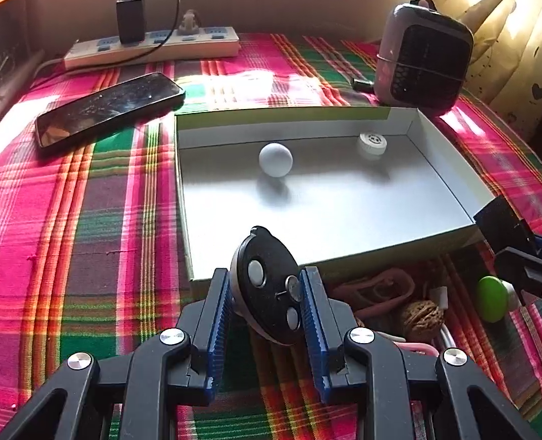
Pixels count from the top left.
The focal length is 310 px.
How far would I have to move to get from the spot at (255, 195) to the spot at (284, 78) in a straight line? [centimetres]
20.8 cm.
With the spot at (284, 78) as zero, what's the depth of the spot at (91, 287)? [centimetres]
-19.4 cm.
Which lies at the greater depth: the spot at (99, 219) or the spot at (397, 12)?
The spot at (397, 12).
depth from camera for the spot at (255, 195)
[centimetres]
22.7 cm.
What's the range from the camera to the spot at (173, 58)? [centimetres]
37.1 cm.
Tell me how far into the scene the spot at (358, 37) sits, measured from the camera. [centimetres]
56.0 cm.
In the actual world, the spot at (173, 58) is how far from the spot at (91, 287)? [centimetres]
33.5 cm.
